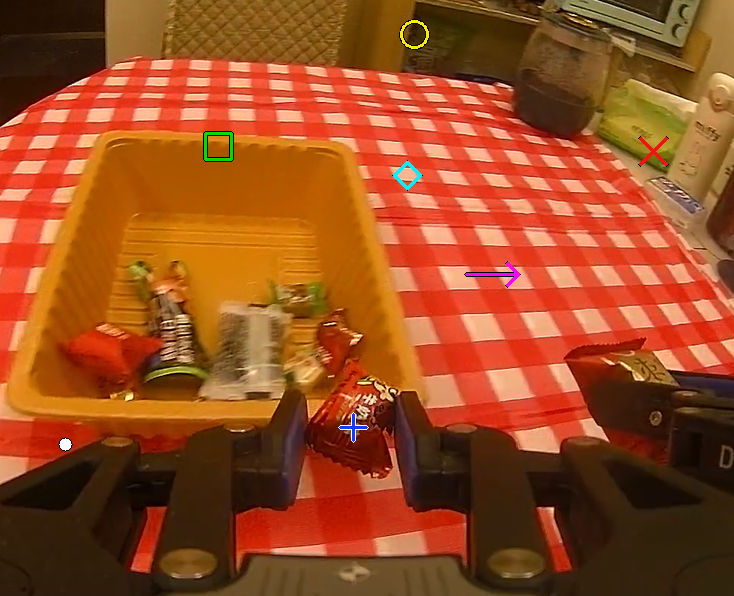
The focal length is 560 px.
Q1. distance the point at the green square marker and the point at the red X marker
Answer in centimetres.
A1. 65.3 cm

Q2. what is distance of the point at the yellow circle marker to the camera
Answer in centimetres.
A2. 149.8 cm

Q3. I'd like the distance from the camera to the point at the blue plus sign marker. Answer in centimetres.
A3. 14.4 cm

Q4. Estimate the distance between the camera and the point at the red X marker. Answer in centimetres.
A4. 75.5 cm

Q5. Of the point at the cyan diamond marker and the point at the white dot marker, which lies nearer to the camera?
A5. the point at the white dot marker

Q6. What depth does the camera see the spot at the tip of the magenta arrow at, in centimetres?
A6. 49.2 cm

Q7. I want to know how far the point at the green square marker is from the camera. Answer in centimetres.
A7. 43.8 cm

